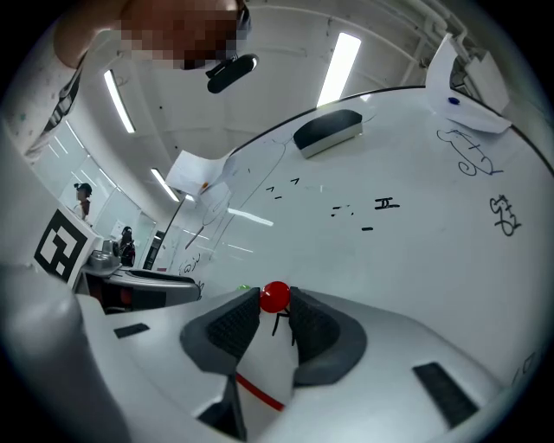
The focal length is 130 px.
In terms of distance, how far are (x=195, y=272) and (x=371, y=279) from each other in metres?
0.27

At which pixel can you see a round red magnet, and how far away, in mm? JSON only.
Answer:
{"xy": [275, 297], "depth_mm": 113}

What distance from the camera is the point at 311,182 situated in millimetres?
172

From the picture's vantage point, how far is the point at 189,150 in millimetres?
2568

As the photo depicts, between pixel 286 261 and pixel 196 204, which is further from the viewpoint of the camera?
pixel 196 204

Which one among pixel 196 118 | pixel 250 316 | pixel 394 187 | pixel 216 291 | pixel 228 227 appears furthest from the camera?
pixel 196 118

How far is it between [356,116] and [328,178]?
11.8 centimetres

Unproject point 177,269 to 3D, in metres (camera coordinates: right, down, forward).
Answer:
(-0.241, 0.113, 0.263)

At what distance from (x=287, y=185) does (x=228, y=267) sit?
14.9cm

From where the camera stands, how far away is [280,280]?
0.12m

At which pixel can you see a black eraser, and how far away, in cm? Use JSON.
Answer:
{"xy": [326, 131], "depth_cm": 17.0}

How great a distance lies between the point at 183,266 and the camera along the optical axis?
25.0 centimetres

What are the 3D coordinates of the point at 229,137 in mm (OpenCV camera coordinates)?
(-955, -1735, 2280)

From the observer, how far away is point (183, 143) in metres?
2.41

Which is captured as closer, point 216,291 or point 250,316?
point 250,316

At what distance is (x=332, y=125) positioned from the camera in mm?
165

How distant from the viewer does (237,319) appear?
67 mm

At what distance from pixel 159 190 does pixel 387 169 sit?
15.655 ft

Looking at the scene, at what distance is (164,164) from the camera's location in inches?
109.37
